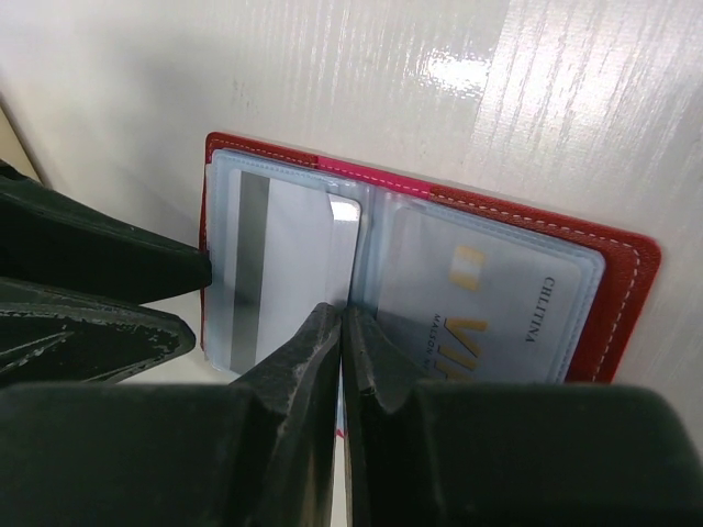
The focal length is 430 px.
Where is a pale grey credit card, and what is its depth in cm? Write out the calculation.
Position in the image: (487, 299)
Opposite edges: (383, 276), (581, 330)
Span in pixels = sqrt((581 - 383)^2 + (330 - 276)^2) = 205 px
Physical span: about 5.7 cm
Distance = focal length * physical span / span in pixels = 430 * 5.7 / 205 = 12.0 cm
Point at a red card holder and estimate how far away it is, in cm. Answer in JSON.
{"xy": [633, 255], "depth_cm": 10.0}
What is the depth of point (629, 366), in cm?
10.7
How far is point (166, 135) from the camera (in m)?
0.19
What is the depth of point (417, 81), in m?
0.12
